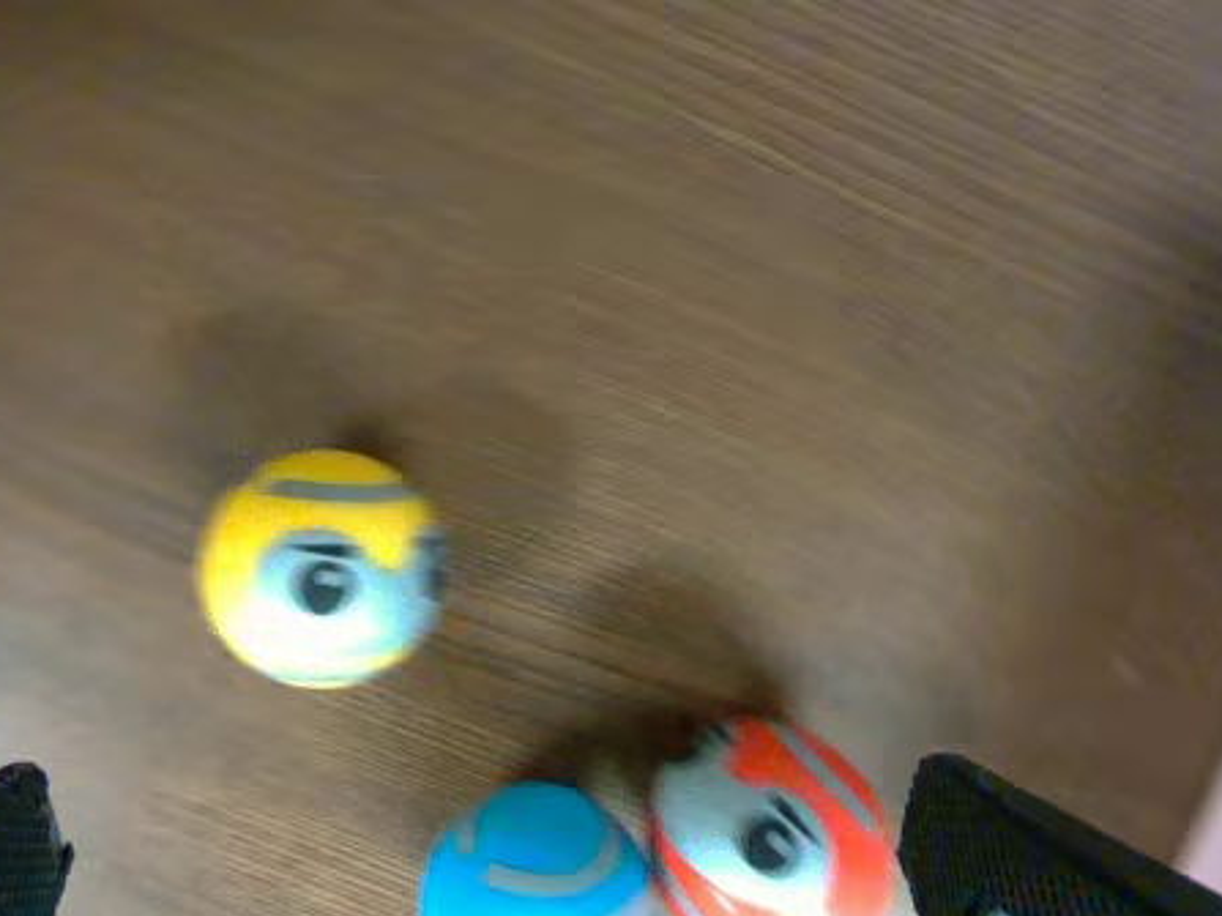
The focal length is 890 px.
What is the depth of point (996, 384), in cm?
25.4
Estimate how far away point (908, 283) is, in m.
0.254
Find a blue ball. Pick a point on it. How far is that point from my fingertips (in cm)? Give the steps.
Where the fingertips would meet: pixel (483, 808), depth ≈ 9.5 cm
Blue ball: pixel (534, 879), depth ≈ 20.4 cm
Forward = object depth - fingertip depth = 20.4 - 9.5 = 10.9 cm
Right of the fingertips ≈ 1.1 cm
Down from the fingertips ≈ 5.5 cm
Straight-line distance = √(forward² + right² + down²) = √(10.9² + 1.1² + 5.5²) = 12.3 cm
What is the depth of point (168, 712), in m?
0.255
